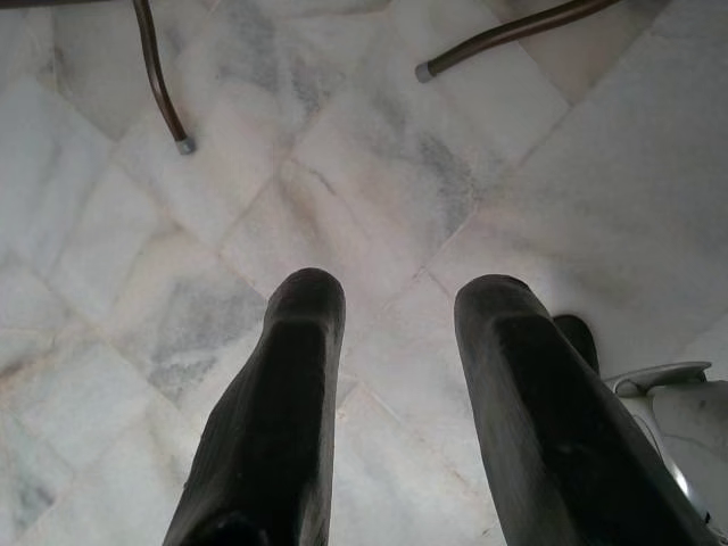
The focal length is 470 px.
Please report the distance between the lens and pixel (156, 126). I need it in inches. 28.0 inches
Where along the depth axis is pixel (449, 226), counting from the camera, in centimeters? 61.2 centimeters
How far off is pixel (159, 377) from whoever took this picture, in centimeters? 70.7 centimeters
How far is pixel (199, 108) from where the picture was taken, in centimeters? 69.2 centimeters
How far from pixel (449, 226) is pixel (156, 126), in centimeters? 47.4 centimeters
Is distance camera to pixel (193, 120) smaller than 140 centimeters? yes
